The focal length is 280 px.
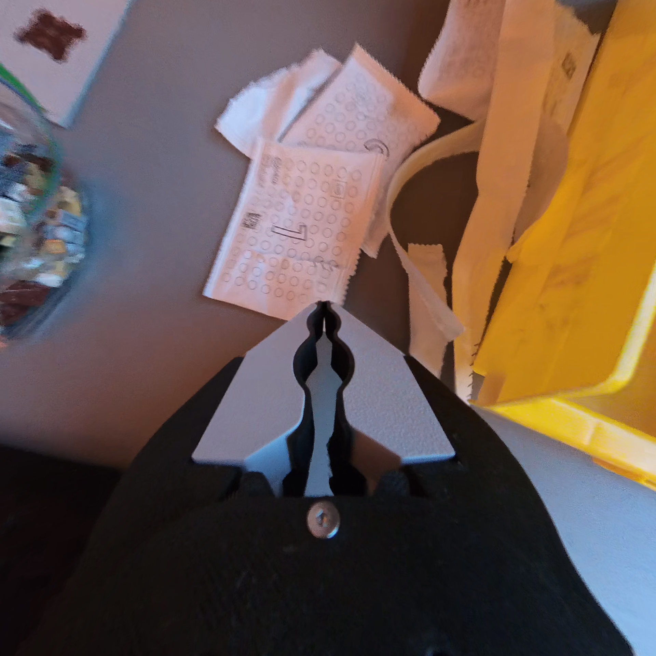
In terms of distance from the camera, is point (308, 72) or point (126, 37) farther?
point (126, 37)

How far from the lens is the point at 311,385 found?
0.17 m

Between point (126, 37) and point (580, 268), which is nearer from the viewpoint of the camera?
point (580, 268)

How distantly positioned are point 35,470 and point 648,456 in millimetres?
305

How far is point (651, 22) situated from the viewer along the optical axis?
0.396 feet

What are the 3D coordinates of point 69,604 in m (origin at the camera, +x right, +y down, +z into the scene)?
(-0.041, 0.044, 0.044)

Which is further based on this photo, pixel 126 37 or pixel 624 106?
pixel 126 37

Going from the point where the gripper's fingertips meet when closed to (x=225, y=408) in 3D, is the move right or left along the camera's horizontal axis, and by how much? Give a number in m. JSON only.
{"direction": "left", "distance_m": 0.027}

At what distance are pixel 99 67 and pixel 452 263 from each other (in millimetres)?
293

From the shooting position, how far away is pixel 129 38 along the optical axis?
20.5 centimetres

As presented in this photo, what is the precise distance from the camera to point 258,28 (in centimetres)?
19.8

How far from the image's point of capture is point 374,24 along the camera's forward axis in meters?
0.19

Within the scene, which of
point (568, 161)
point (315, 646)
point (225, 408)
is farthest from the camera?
point (568, 161)

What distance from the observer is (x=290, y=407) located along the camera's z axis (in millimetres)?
77

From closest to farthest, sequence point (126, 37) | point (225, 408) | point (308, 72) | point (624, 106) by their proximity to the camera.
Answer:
point (225, 408), point (624, 106), point (308, 72), point (126, 37)

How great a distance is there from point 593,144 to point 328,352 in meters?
0.16

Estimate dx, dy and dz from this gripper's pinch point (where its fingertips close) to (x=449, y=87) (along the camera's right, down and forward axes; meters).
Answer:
(0.070, -0.124, 0.003)

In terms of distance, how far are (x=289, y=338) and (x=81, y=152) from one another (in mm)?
229

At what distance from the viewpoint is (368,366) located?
3.61 inches

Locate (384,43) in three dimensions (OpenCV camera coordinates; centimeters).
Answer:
(3.9, -19.5, 18.9)

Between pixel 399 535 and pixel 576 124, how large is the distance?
22.1cm

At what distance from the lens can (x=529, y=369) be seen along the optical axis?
3.99 inches

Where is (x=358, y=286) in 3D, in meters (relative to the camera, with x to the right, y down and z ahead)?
(0.019, -0.026, 0.174)

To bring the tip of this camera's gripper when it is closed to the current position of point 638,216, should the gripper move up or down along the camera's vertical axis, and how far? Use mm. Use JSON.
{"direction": "up", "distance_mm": 19}

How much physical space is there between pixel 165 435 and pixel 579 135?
0.742 feet

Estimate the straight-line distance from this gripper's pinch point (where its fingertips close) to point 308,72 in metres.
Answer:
0.16

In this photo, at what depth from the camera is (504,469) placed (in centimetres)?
6.2
